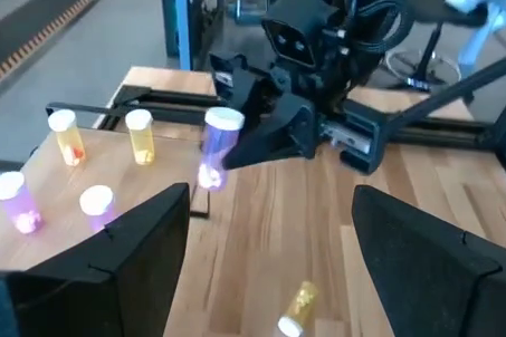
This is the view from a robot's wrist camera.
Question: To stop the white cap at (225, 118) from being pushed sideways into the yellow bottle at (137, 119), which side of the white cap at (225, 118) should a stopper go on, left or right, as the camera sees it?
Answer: left

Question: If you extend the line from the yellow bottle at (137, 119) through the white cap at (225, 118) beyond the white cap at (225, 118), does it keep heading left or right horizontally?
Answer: right

